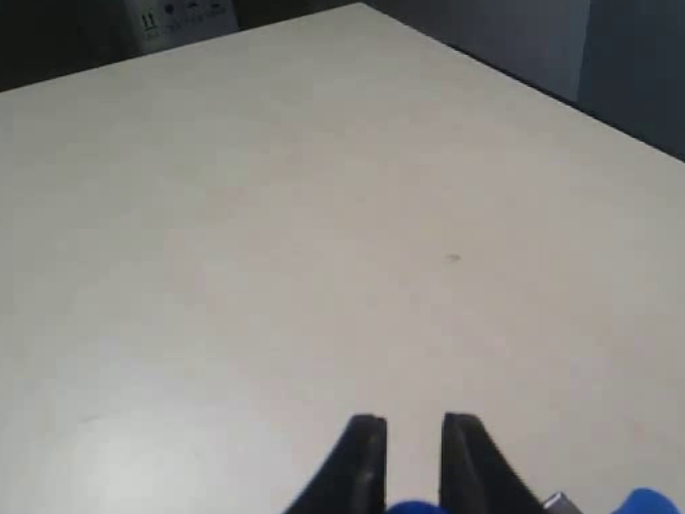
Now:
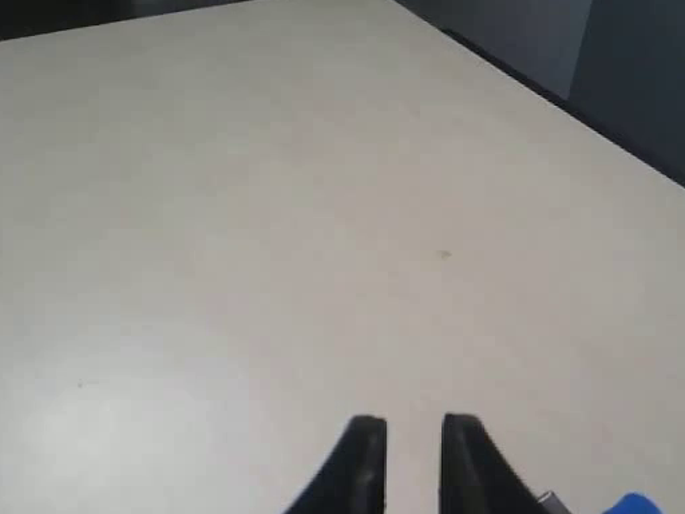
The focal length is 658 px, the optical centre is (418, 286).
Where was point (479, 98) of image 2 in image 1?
[479, 101]
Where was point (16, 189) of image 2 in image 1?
[21, 231]
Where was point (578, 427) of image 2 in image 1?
[601, 427]
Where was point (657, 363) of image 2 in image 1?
[681, 354]
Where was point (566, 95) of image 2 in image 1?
[574, 98]
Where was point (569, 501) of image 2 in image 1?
[595, 505]
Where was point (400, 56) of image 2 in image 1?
[398, 68]
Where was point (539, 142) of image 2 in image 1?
[544, 139]
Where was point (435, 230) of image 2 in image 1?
[440, 236]
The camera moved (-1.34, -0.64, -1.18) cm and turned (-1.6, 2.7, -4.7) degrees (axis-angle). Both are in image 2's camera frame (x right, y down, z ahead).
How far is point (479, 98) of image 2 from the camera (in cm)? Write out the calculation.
In image 1: (479, 101)
Lens distortion: small
With the camera's turn undone = (479, 101) rotated by (1.6, -2.7, 4.7) degrees = (464, 86)
Disparity in x = 464 − 479 = -15 px
Pixels from centre = 464 − 418 = 46 px
Depth = (focal length × move right − pixels from centre × move ahead) ÷ disparity = (658 × (-1.34) − 46 × (-1.18)) ÷ (-15) = (-881.72 − (-54.28)) ÷ (-15) = -827.44 ÷ (-15) = 55.2 cm
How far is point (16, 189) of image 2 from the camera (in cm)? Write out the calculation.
In image 1: (21, 231)
Lens distortion: small
With the camera's turn undone = (21, 231) rotated by (1.6, -2.7, 4.7) degrees = (-17, 176)
Disparity in x = -17 − 16 = -33 px
Pixels from centre = -17 − 418 = -435 px
Depth = (focal length × move right − pixels from centre × move ahead) ÷ disparity = (658 × (-1.34) − (-435) × (-1.18)) ÷ (-33) = (-881.72 − 513.3) ÷ (-33) = -1395.02 ÷ (-33) = 42.3 cm
